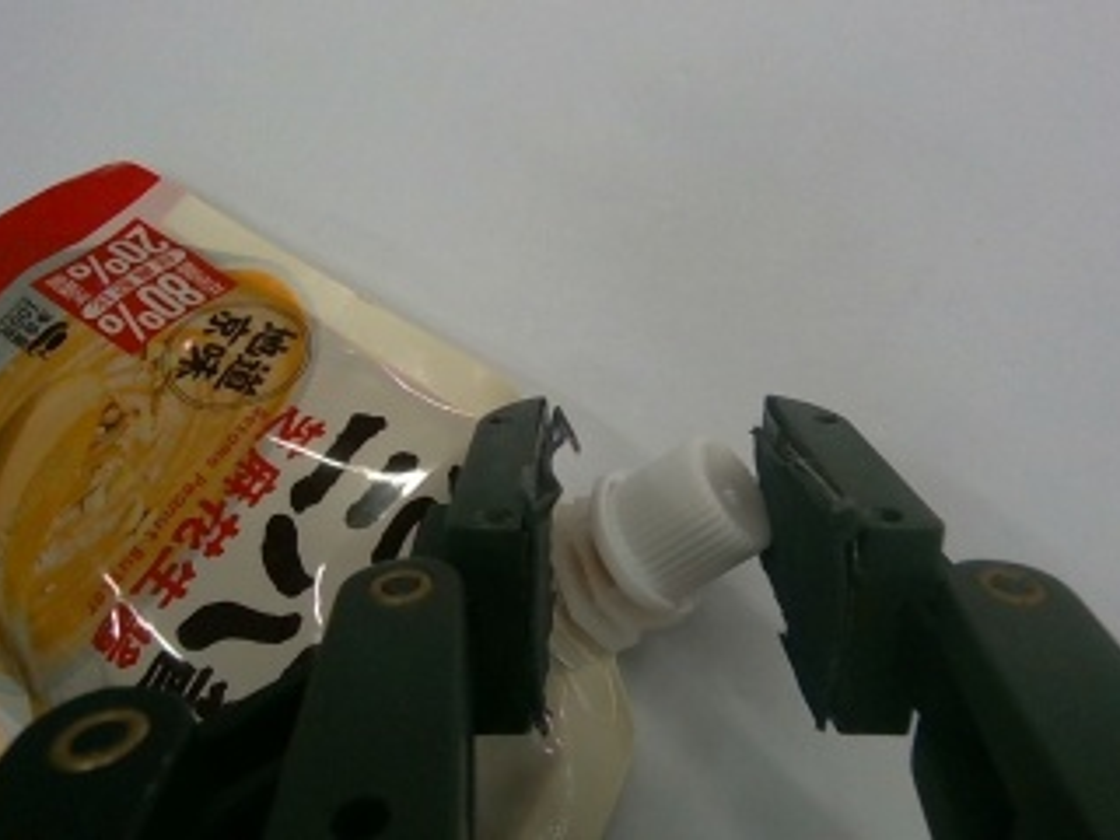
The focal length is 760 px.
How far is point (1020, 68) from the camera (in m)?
0.163
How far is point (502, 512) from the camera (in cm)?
7.5
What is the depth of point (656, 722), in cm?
11.9
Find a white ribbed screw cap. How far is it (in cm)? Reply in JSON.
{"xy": [680, 526], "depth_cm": 9.1}
